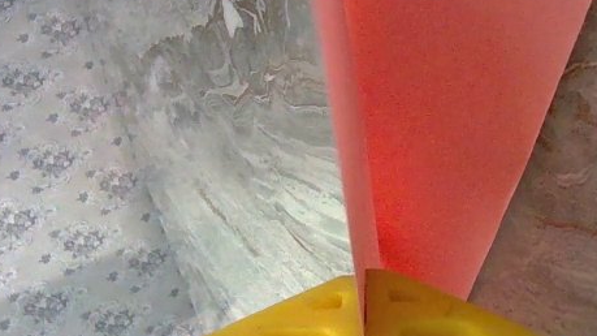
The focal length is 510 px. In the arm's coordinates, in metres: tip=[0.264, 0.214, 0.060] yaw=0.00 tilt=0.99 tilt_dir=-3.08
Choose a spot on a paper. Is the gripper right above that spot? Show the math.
Paper: at (462, 53)
Where the gripper would land: (529, 206)
Gap right in the image ≈ -0.017 m
Gap up in the image ≈ 0.034 m
Image right, in the arm's axes = (cos(yaw), sin(yaw)) = (cos(0.00), sin(0.00)) = (1.000, 0.000)
Image up, in the arm's axes = (-sin(yaw), cos(yaw)) = (0.000, 1.000)
Move = gap right · image right + gap up · image up = -0.017 · (1.000, 0.000) + 0.034 · (0.000, 1.000) = (-0.017, 0.034) m
Goal = tip + move = (0.264, 0.214) + (-0.017, 0.034) = (0.247, 0.248) m
Distance to move = √((-0.017)² + 0.034²) = 0.038 m
Lined up (within 0.02 m)? 0.038 ≥ 0.02, so no
